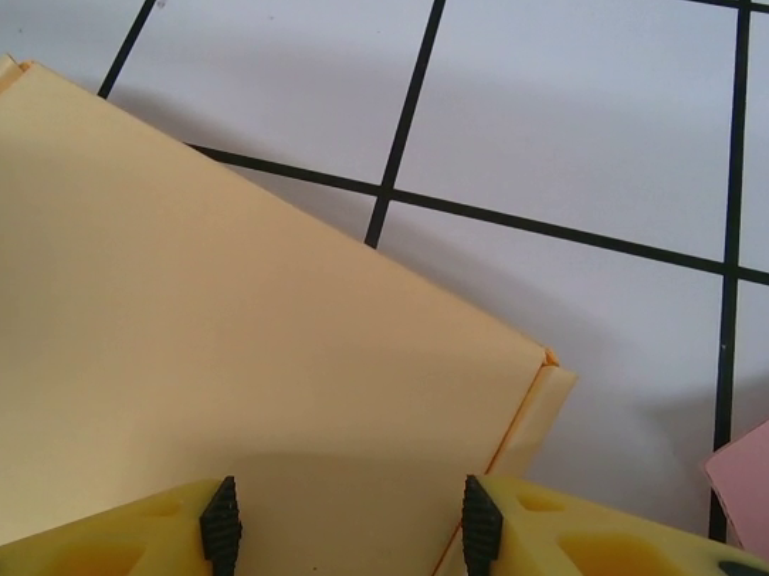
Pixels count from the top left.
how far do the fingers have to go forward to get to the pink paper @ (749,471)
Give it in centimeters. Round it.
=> Something like 2cm.
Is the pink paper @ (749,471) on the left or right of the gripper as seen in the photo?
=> Right, no doubt.
